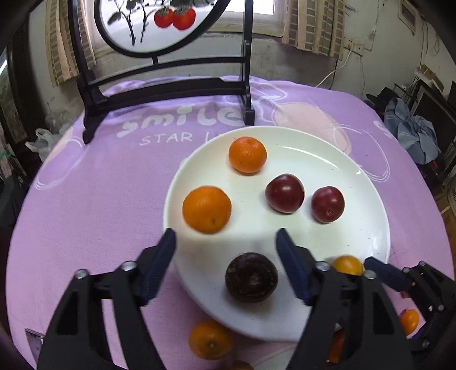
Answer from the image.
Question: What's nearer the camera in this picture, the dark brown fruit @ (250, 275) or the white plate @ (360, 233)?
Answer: the dark brown fruit

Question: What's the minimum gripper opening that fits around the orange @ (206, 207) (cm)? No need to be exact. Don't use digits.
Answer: five centimetres

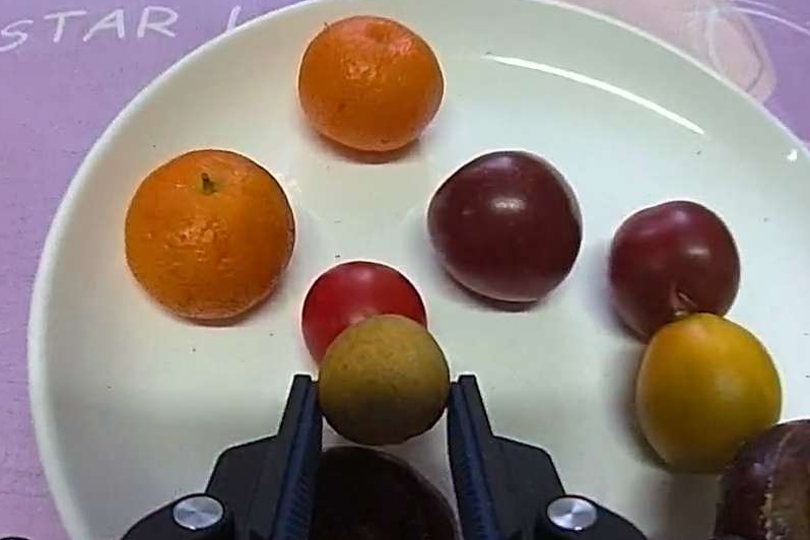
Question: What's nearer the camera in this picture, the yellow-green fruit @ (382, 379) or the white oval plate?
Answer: the yellow-green fruit

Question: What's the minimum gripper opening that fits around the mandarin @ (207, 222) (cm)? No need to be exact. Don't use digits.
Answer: four centimetres

